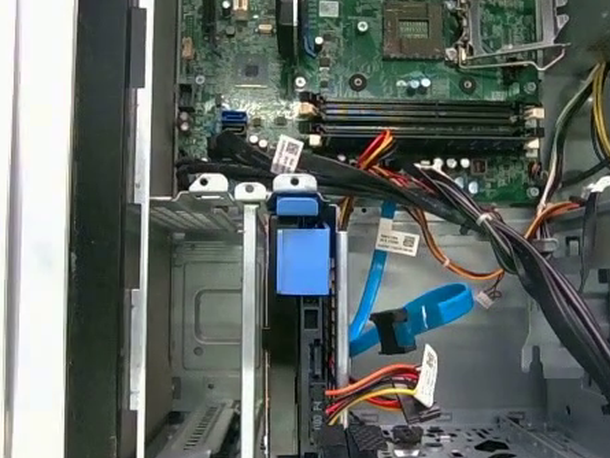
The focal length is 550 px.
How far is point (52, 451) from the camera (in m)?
0.362
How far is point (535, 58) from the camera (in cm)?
35.8
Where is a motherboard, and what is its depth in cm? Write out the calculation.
Position in the image: (340, 23)
Opposite edges: (181, 51), (538, 55)
Size in pixels = √((538 − 181)² + (55 − 51)²) = 357 px
Actual size ≈ 23.6 cm
Depth = focal length × actual size ÷ size in pixels = 550 × 23.6 ÷ 357 = 36.4 cm
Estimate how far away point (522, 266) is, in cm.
29.0
